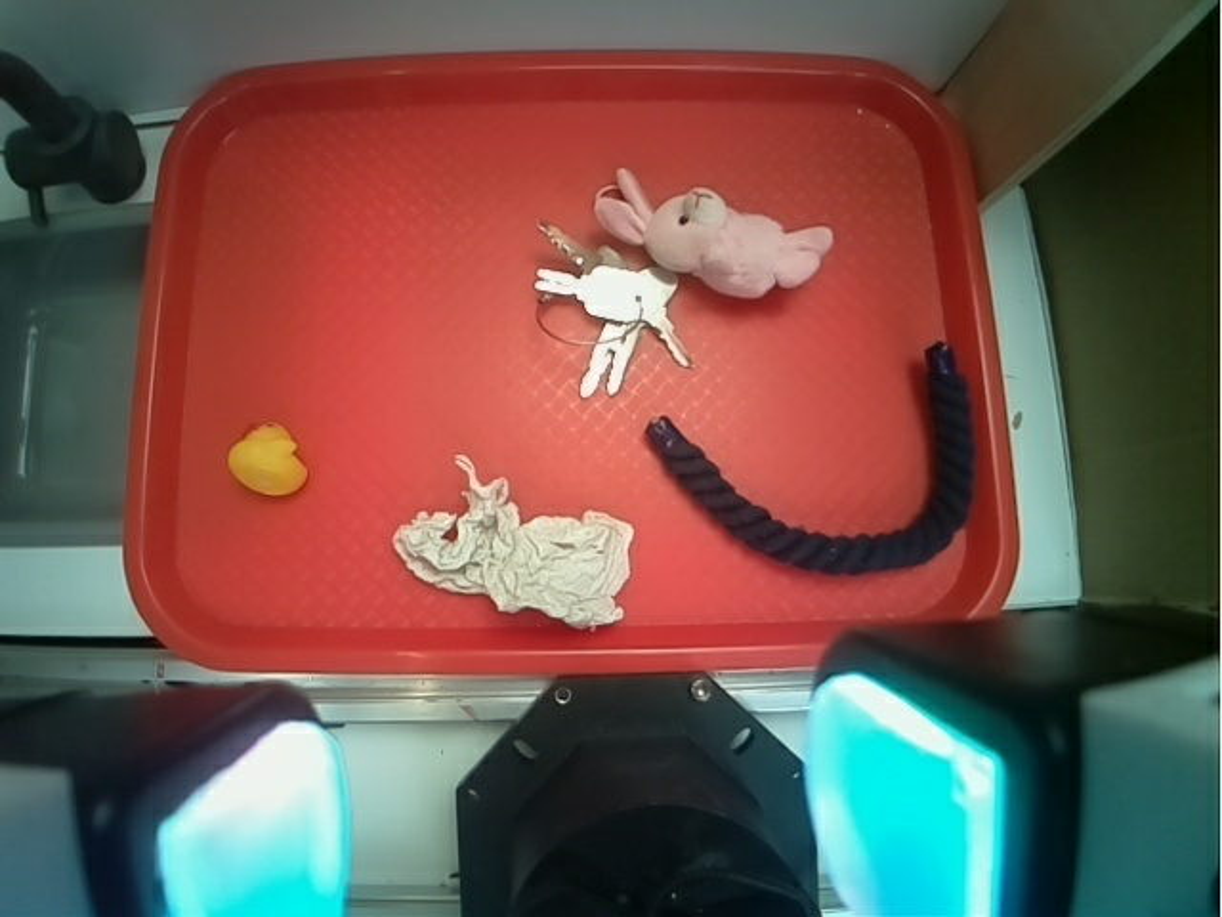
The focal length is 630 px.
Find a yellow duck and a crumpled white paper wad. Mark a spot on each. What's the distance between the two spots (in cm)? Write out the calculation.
Yellow duck: at (266, 463), depth ≈ 27.1 cm
Crumpled white paper wad: at (526, 554), depth ≈ 26.6 cm
Gap in the image plane ≈ 12.0 cm
Depth gap = 27.1 − 26.6 = 0.5 cm
Total distance = √(gap in the image plane² + depth gap²) = √(12.0² + 0.5²) = 12.0 cm
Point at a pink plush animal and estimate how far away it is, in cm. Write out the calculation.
Pixel: (726, 241)
Opposite edges: (594, 203), (814, 274)
Size in pixels = √((814 − 594)² + (274 − 203)²) = 231 px
Real size ≈ 10.3 cm
Depth = focal length × real size / size in pixels = 630 × 10.3 / 231 = 28.1 cm
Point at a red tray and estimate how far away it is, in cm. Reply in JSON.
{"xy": [346, 211], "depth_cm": 30.1}
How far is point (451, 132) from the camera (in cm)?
30.5
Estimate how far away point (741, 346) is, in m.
0.292
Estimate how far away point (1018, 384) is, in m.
0.295
